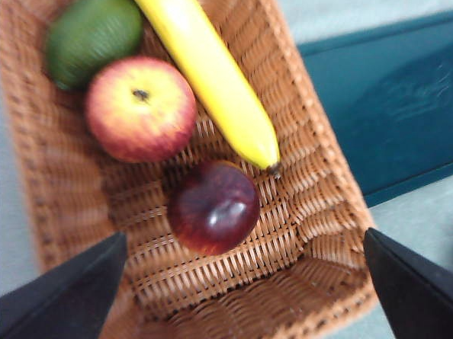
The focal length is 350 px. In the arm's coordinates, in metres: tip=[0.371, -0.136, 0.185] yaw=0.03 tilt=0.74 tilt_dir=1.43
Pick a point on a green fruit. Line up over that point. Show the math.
Green fruit: at (97, 32)
Where the gripper would land: (219, 265)
Gap right in the picture ≈ -0.089 m
Gap up in the picture ≈ 0.146 m
Picture right, in the arm's axes = (cos(yaw), sin(yaw)) = (cos(0.03), sin(0.03)) = (1.000, 0.030)
Picture up, in the arm's axes = (-sin(yaw), cos(yaw)) = (-0.030, 1.000)
Move = gap right × picture right + gap up × picture up = -0.089 × (1.000, 0.030) + 0.146 × (-0.030, 1.000) = (-0.093, 0.143) m
Target = tip + move = (0.371, -0.136) + (-0.093, 0.143) = (0.278, 0.007) m
Distance to move = √((-0.093)² + 0.143²) = 0.171 m
Lined up before moving (within 0.02 m)? 0.171 ≥ 0.02, so no
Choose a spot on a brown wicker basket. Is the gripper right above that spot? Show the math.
Brown wicker basket: at (294, 281)
Where the gripper would land: (219, 265)
Gap right in the picture ≈ 0.054 m
Gap up in the picture ≈ -0.012 m
Picture right, in the arm's axes = (cos(yaw), sin(yaw)) = (cos(0.03), sin(0.03)) = (1.000, 0.030)
Picture up, in the arm's axes = (-sin(yaw), cos(yaw)) = (-0.030, 1.000)
Move = gap right × picture right + gap up × picture up = 0.054 × (1.000, 0.030) + (-0.012) × (-0.030, 1.000) = (0.054, -0.010) m
Target = tip + move = (0.371, -0.136) + (0.054, -0.010) = (0.425, -0.146) m
Distance to move = √(0.054² + (-0.010)²) = 0.055 m
Lined up (within 0.02 m)? 0.055 ≥ 0.02, so no
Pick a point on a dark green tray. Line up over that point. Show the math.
Dark green tray: at (401, 87)
Where the gripper would land: (219, 265)
Gap right in the picture ≈ 0.176 m
Gap up in the picture ≈ 0.168 m
Picture right, in the arm's axes = (cos(yaw), sin(yaw)) = (cos(0.03), sin(0.03)) = (1.000, 0.030)
Picture up, in the arm's axes = (-sin(yaw), cos(yaw)) = (-0.030, 1.000)
Move = gap right × picture right + gap up × picture up = 0.176 × (1.000, 0.030) + 0.168 × (-0.030, 1.000) = (0.171, 0.173) m
Target = tip + move = (0.371, -0.136) + (0.171, 0.173) = (0.542, 0.037) m
Distance to move = √(0.171² + 0.173²) = 0.243 m
Lined up before moving (within 0.02 m)? 0.243 ≥ 0.02, so no
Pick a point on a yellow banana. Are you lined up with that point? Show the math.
Yellow banana: at (174, 11)
Where the gripper would land: (219, 265)
Gap right in the picture ≈ -0.040 m
Gap up in the picture ≈ 0.166 m
Picture right, in the arm's axes = (cos(yaw), sin(yaw)) = (cos(0.03), sin(0.03)) = (1.000, 0.030)
Picture up, in the arm's axes = (-sin(yaw), cos(yaw)) = (-0.030, 1.000)
Move = gap right × picture right + gap up × picture up = -0.040 × (1.000, 0.030) + 0.166 × (-0.030, 1.000) = (-0.045, 0.165) m
Target = tip + move = (0.371, -0.136) + (-0.045, 0.165) = (0.326, 0.029) m
Distance to move = √((-0.045)² + 0.165²) = 0.171 m
Lined up (within 0.02 m)? 0.171 ≥ 0.02, so no
